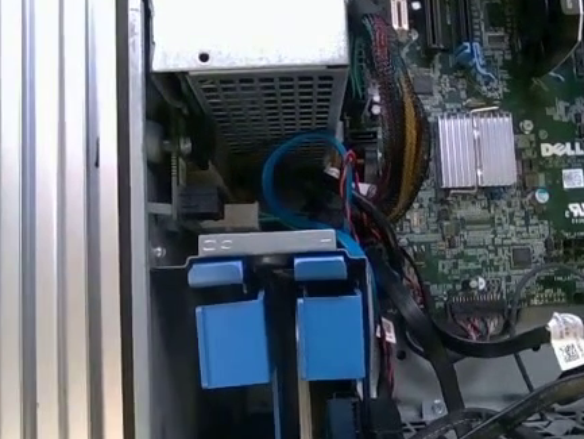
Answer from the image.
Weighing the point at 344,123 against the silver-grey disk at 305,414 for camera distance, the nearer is the silver-grey disk at 305,414.
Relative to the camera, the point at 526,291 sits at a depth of 30 cm.
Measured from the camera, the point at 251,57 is 17 cm away.
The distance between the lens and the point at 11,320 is 33 cm.
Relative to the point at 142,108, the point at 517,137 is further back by 14 cm.
